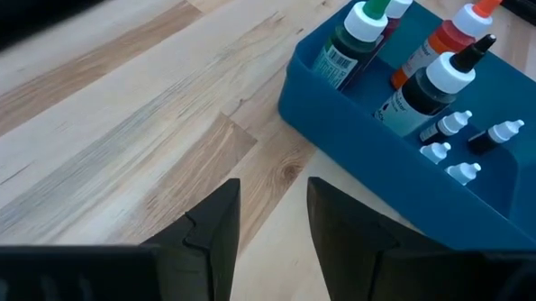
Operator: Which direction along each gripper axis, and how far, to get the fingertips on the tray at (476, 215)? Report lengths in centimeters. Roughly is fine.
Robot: Right 15 centimeters, down 6 centimeters, forward 8 centimeters
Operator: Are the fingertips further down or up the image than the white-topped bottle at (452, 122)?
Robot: Down
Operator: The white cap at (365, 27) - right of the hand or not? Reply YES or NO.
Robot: YES
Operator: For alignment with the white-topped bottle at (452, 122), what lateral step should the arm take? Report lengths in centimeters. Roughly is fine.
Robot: Right 18 centimeters
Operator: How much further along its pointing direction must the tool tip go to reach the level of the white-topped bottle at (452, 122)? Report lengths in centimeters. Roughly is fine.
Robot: 16 centimeters
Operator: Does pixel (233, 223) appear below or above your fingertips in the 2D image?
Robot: Below
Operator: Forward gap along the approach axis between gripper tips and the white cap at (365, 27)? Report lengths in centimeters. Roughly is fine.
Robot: 13 centimeters
